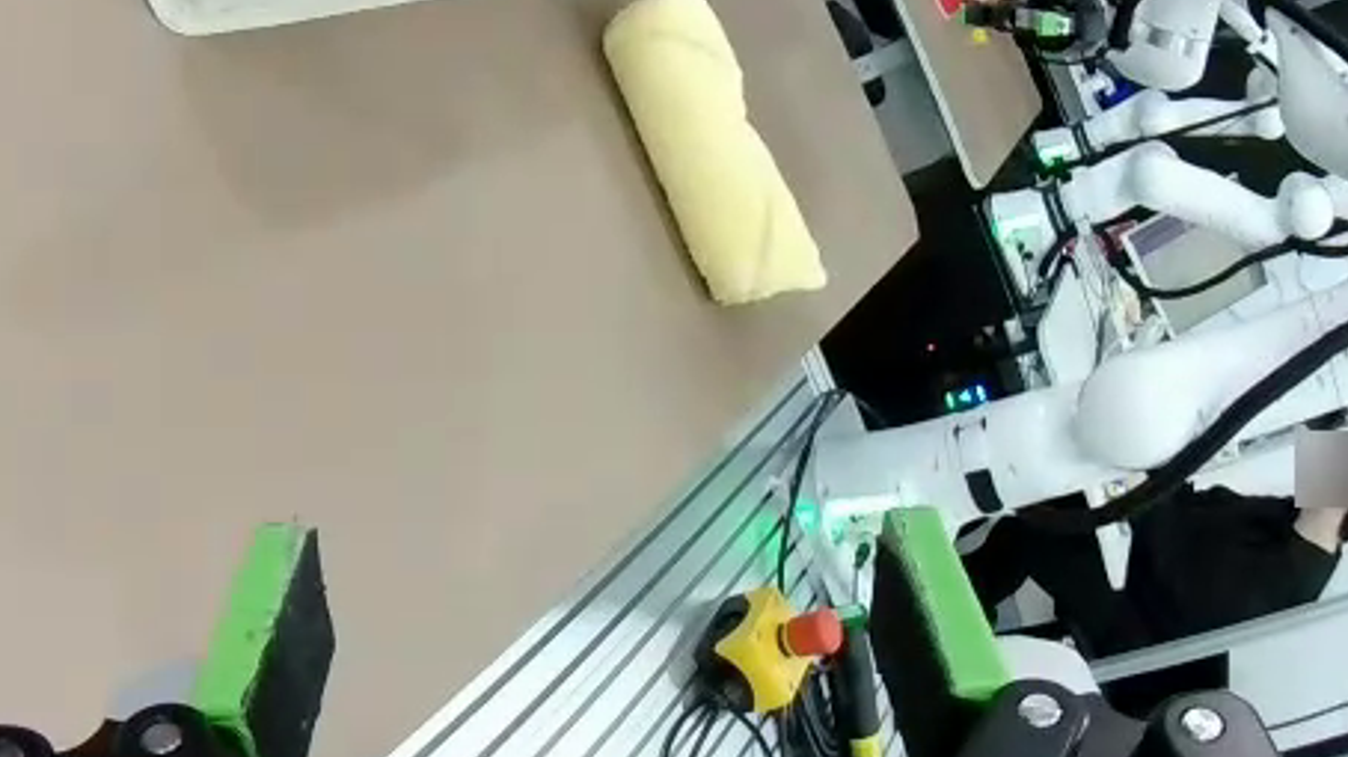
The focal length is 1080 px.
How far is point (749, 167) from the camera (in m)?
0.695
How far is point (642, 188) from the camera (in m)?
0.710
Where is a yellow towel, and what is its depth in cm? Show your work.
Location: (669, 57)
Endpoints: (658, 174), (754, 133)
Apparent size = √((754 - 658)² + (174 - 133)²) = 104 px
Actual size ≈ 6.9 cm
Depth = focal length · actual size / apparent size = 1080 · 6.9 / 104 = 71.7 cm
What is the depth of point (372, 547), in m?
0.436
